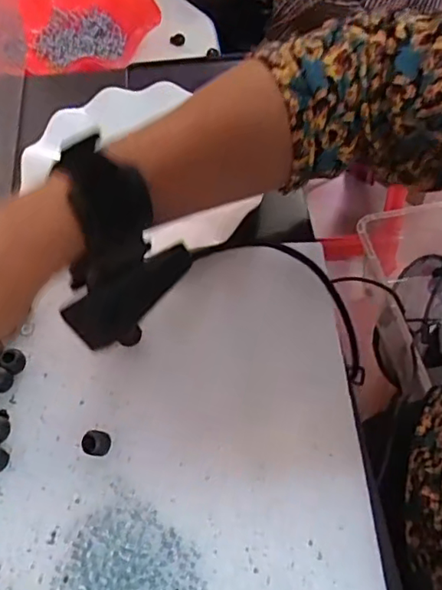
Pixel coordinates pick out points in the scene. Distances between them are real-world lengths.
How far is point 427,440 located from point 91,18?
2.224 ft

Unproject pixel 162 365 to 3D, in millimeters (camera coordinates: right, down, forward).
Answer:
(-36, 44, 354)

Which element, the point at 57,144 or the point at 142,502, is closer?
the point at 142,502

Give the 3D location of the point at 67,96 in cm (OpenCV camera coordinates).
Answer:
(-15.2, -19.6, 55.0)

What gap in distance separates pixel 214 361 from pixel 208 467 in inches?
2.57

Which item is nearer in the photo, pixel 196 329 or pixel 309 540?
pixel 309 540

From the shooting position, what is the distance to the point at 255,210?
1.331ft

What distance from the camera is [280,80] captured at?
0.975 feet

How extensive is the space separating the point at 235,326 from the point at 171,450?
8.7 centimetres

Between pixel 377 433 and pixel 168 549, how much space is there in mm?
342

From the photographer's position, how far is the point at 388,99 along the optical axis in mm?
307

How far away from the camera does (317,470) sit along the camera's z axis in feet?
1.030

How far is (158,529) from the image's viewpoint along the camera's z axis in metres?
0.296

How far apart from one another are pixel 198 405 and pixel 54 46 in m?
0.606

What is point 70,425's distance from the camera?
0.334m

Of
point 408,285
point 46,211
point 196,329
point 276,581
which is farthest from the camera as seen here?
point 408,285

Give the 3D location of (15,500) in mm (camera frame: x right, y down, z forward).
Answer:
(-111, 111, 312)

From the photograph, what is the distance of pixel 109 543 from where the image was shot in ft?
0.963

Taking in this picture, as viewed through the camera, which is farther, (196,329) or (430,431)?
(430,431)

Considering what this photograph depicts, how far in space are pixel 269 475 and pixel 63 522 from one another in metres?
0.111

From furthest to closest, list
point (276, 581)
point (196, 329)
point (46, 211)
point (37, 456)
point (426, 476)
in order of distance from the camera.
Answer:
1. point (426, 476)
2. point (196, 329)
3. point (37, 456)
4. point (276, 581)
5. point (46, 211)

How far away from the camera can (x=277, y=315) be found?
0.366 m

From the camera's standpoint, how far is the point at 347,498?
306 millimetres
